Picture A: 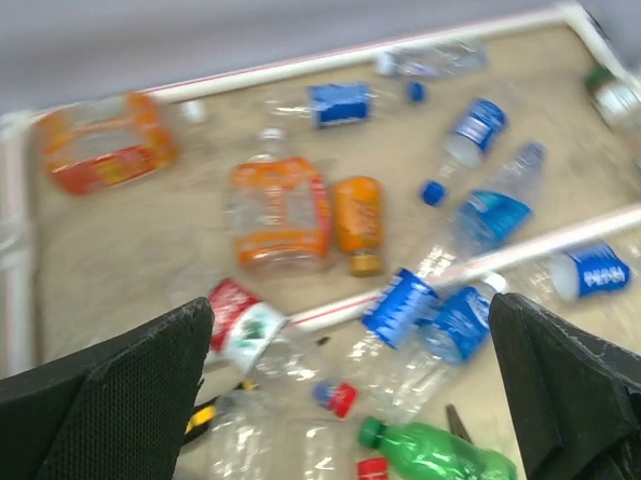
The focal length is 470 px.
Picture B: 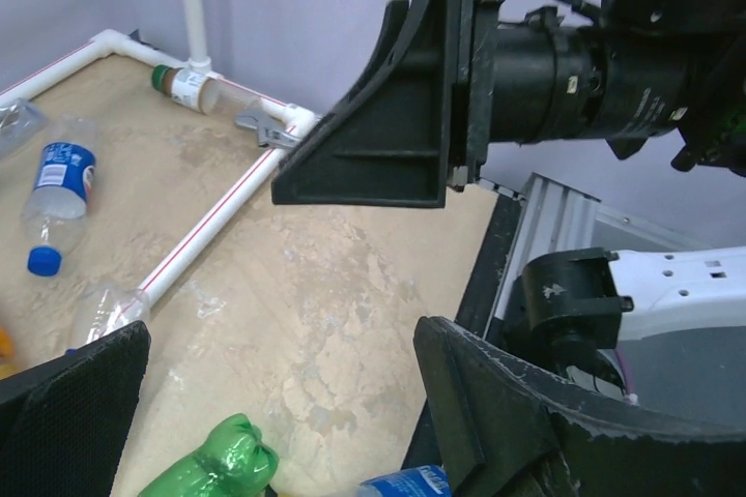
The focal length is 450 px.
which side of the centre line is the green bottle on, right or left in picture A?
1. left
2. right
2. right
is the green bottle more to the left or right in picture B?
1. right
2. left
2. left
